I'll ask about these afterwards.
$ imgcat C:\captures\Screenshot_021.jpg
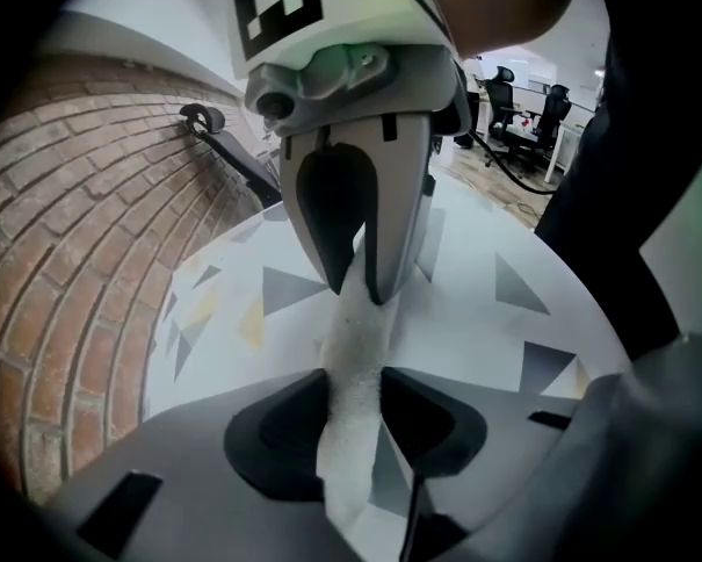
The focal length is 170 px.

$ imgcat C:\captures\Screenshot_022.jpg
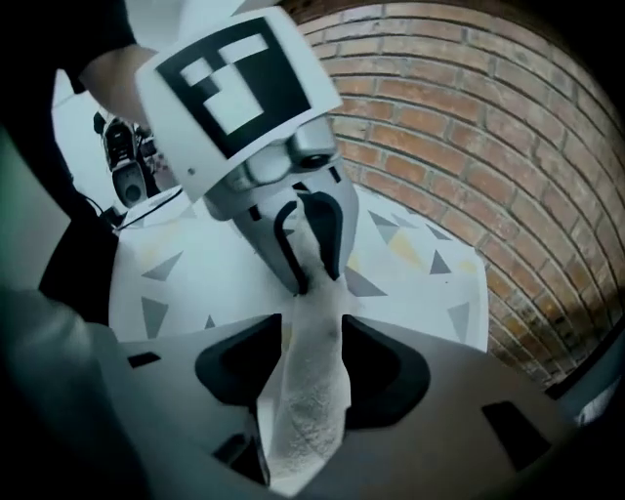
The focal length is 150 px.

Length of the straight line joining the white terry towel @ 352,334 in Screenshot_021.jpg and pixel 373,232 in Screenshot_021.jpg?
61 millimetres
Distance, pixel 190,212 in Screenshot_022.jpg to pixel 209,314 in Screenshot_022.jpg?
257 millimetres
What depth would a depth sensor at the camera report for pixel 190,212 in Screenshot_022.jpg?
268 millimetres
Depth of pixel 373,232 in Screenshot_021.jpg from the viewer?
85 millimetres
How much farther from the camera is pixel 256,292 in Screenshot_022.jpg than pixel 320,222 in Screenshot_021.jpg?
51 millimetres
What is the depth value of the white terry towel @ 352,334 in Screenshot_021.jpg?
103 millimetres
